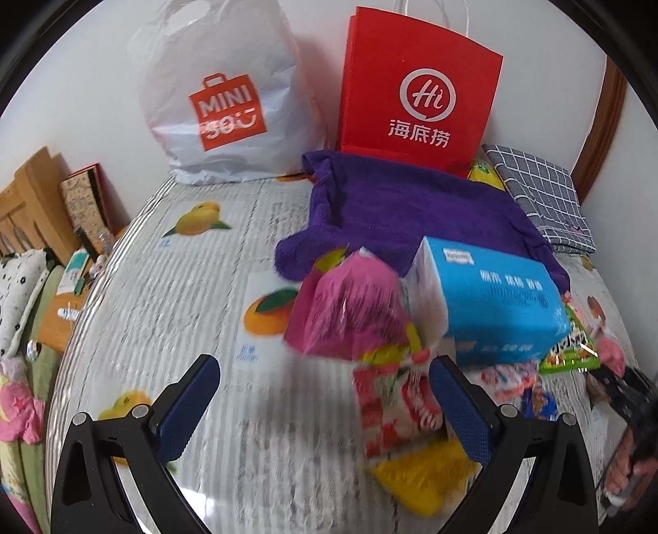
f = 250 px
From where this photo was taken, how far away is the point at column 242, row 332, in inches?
7 in

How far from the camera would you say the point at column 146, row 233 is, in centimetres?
25 cm

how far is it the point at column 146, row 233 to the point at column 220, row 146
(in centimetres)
15 cm

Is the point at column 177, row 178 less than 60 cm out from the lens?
Yes

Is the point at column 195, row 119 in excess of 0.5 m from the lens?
No

